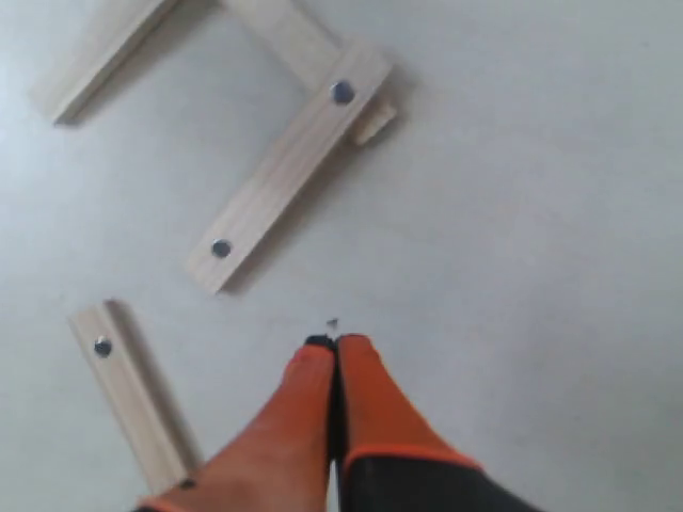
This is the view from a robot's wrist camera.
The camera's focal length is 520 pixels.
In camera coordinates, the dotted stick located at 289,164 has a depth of one hundred ninety-two millimetres.
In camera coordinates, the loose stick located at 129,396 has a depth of two hundred four millimetres.
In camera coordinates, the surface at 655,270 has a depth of one hundred eighty-two millimetres.
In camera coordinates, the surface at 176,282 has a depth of two hundred seven millimetres.
